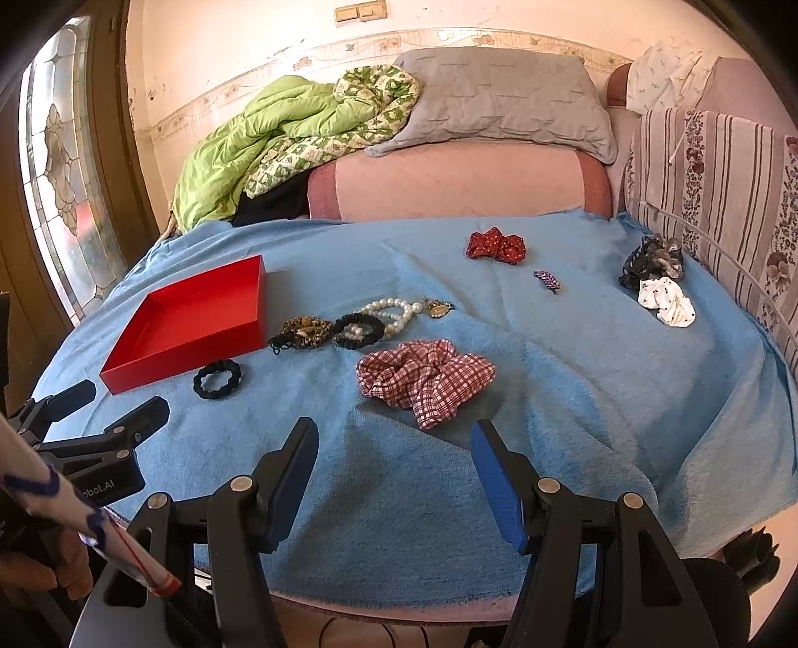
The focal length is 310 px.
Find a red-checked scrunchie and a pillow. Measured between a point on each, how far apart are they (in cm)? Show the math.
Red-checked scrunchie: pixel (424, 379), depth ≈ 21.2 cm
Pillow: pixel (504, 95), depth ≈ 54.9 cm
Offset across the image ≈ 70.8 cm
Depth offset = 54.9 - 21.2 = 33.7 cm
Total distance = √(offset across the image² + depth offset²) = √(70.8² + 33.7²) = 78.4 cm
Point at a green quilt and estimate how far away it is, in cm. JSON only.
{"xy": [280, 135], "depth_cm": 70.7}
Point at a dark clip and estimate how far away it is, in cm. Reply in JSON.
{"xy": [651, 262], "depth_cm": 33.5}
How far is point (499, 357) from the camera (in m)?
0.263
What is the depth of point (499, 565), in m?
0.132
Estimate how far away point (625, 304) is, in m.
0.306
